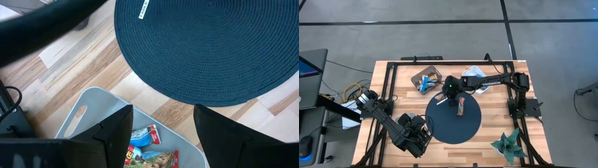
Left/right offset of the white bin at (89, 110) with respect to the end effector? 4.5 inches left
Approach-axis distance from fingertips to the white bin at (89, 110), please. around 5.0 inches
